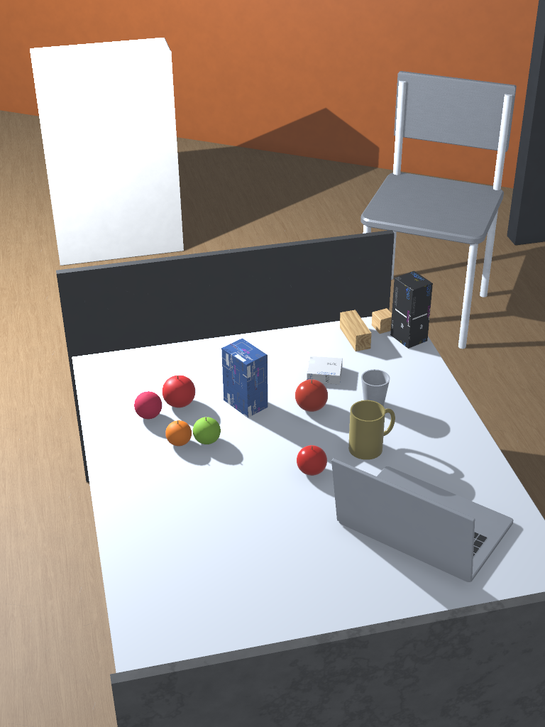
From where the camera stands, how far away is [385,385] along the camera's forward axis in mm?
2539

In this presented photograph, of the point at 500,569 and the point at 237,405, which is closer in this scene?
the point at 500,569

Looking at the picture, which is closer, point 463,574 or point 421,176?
point 463,574

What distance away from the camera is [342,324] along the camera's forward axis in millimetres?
2855

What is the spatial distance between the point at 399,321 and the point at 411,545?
2.618 feet

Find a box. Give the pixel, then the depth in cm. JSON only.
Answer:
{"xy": [325, 369], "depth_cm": 267.9}

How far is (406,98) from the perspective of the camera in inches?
151.64

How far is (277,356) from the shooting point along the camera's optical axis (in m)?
2.777

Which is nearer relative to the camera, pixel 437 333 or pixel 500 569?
pixel 500 569

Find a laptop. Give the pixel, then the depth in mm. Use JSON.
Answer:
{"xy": [418, 518], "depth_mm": 2086}

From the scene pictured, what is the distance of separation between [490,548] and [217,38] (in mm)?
3544

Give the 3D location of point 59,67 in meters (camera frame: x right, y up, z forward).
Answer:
(-0.784, 1.093, 3.931)

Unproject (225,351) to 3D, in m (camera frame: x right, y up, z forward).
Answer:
(-0.112, 0.028, 2.525)

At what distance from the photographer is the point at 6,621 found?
9.352 ft

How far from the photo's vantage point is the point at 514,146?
4840 mm

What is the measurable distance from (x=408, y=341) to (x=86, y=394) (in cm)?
83.9

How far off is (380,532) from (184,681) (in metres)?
0.586

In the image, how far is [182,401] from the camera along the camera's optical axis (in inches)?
100.85

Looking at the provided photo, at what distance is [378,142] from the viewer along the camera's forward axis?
507.0 cm
